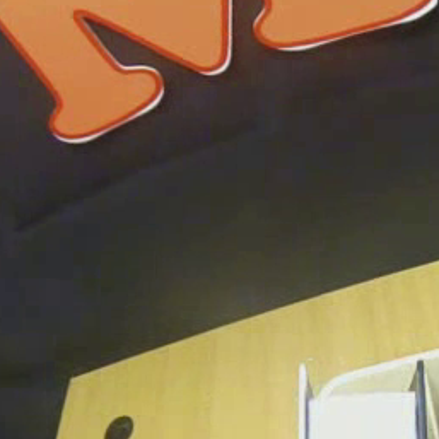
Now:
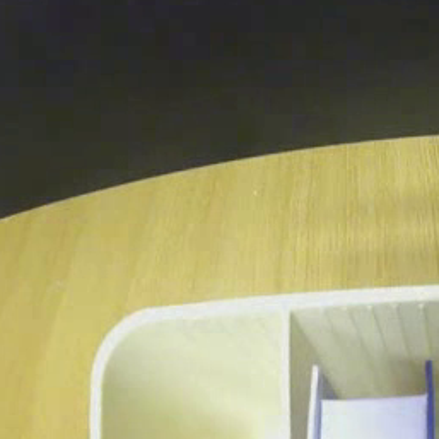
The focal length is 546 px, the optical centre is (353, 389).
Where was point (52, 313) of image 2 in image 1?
[209, 419]
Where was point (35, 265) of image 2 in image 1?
[180, 387]
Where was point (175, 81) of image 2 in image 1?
[282, 241]
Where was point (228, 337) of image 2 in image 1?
[392, 386]
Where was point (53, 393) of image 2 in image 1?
out of view
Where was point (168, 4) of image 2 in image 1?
[275, 189]
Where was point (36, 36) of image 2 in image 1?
[181, 214]
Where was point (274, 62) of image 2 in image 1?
[348, 222]
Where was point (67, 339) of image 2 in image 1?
[228, 435]
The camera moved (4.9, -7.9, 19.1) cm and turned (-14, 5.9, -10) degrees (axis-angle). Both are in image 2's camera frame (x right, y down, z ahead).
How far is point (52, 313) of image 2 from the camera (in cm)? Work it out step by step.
Same point in image 1: (209, 419)
Lens distortion: too large to triangulate
Depth by eye ≈ 49.0 cm
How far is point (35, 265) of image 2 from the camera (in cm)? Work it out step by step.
Same point in image 1: (180, 387)
Lens distortion: too large to triangulate
Depth by eye ≈ 52.4 cm
